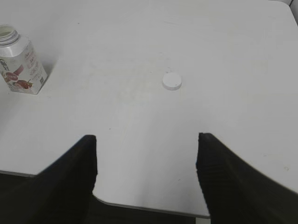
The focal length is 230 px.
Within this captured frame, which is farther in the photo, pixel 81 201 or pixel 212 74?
pixel 212 74

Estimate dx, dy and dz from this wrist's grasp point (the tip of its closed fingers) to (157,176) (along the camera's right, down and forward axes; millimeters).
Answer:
(13, 86, 228)

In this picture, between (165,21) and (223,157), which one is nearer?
(223,157)

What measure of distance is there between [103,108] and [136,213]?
186 mm

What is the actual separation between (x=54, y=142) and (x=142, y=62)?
0.239 meters

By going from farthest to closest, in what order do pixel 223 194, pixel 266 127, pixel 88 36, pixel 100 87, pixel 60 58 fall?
1. pixel 88 36
2. pixel 60 58
3. pixel 100 87
4. pixel 266 127
5. pixel 223 194

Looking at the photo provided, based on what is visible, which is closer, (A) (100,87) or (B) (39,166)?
(B) (39,166)

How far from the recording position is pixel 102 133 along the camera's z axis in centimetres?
39.0

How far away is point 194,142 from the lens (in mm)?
385

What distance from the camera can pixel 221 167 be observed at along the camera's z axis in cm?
8.9

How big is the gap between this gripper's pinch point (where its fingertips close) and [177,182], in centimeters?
24.7

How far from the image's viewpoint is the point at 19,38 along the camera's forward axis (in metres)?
0.374

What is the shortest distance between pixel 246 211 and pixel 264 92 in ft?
1.438

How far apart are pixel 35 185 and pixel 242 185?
0.219ft

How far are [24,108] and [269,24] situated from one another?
0.597 m

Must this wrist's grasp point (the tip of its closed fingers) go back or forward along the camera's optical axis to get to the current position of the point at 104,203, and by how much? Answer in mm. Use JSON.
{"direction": "forward", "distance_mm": 208}

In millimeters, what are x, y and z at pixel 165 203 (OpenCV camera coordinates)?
(22, 143, 328)

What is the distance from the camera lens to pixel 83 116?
1.343ft

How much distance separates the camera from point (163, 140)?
385mm

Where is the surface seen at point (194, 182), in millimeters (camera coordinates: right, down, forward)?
(68, 119, 347)

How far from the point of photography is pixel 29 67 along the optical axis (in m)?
0.401

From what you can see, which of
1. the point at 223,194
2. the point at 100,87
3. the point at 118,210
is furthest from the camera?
the point at 100,87

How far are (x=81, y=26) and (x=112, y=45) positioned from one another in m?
0.105

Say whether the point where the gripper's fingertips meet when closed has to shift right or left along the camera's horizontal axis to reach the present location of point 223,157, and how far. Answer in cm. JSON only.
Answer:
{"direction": "right", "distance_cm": 3.0}

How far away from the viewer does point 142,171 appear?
354 millimetres

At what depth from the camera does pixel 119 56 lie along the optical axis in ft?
1.653

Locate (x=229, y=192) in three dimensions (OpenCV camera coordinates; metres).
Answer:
(0.028, 0.031, 0.080)
